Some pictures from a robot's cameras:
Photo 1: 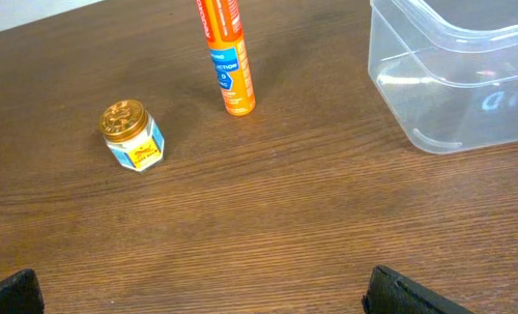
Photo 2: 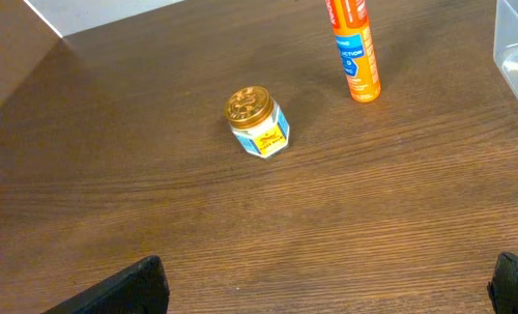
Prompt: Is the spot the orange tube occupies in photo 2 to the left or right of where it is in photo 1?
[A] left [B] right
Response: [B]

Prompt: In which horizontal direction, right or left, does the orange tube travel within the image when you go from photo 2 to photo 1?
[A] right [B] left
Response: [B]

